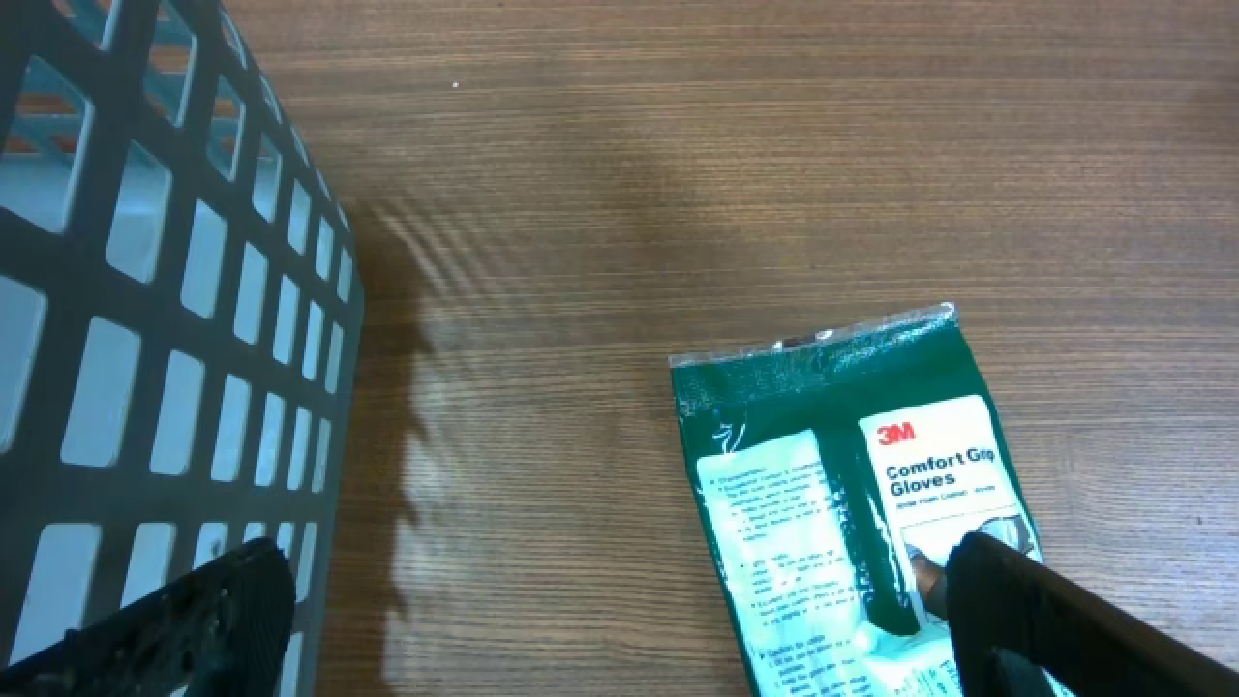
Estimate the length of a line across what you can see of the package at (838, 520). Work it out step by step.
Actual span: about 12.9 cm
Endpoints: (711, 546), (1017, 486)
Span in the image = sqrt((1017 - 711)^2 + (546 - 486)^2) = 312 px
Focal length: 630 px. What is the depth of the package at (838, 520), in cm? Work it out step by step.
Depth = focal length * actual span / span in the image = 630 * 12.9 / 312 = 26.0 cm
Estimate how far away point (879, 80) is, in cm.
32.8
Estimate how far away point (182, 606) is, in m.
0.070
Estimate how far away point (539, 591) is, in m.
0.261
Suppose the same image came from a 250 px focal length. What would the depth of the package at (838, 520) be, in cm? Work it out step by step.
Depth = focal length * actual span / span in the image = 250 * 12.9 / 312 = 10.3 cm
